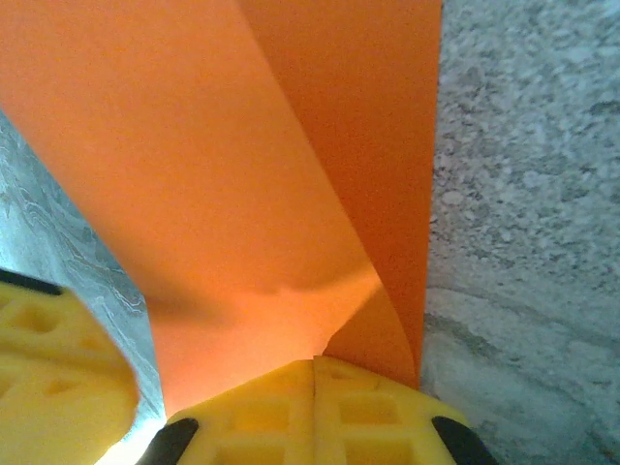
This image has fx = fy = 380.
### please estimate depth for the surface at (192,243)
around 11.3 cm

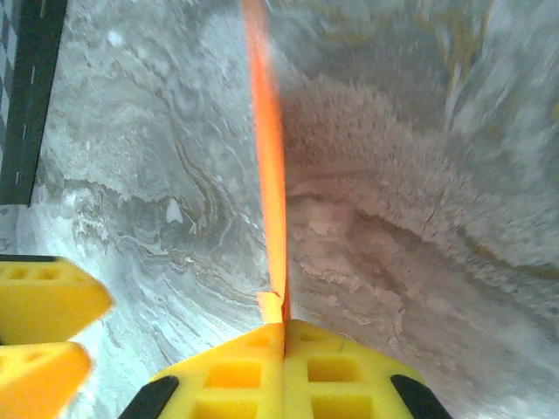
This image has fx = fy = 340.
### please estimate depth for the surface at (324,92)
around 15.6 cm

